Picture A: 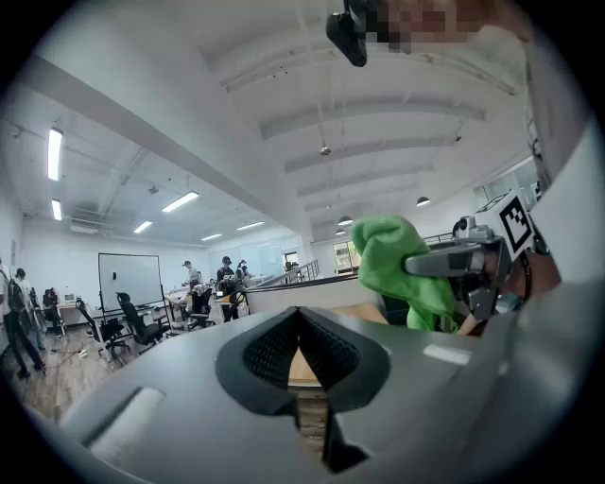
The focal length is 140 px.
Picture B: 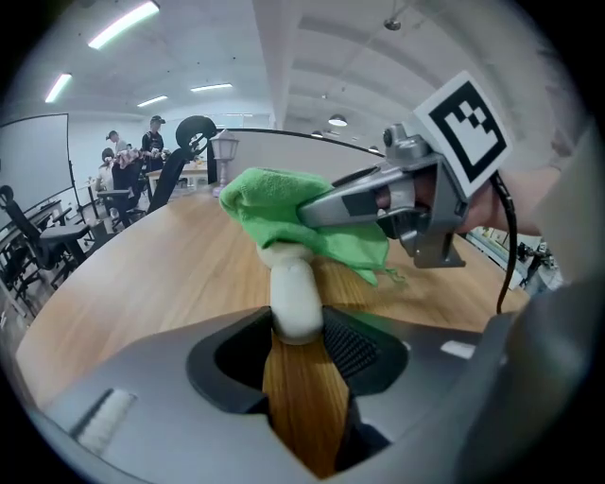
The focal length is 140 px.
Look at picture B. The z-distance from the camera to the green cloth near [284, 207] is 0.13 m.
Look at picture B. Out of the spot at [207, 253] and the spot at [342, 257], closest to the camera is the spot at [342, 257].
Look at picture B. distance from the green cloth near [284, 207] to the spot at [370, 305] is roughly 0.14 m
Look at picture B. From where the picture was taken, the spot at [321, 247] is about 0.15 m away.
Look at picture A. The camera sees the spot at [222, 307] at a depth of 2.25 m.
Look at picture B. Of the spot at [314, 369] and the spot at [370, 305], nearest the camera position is the spot at [314, 369].
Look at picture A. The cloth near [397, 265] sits 0.15 m from the camera.
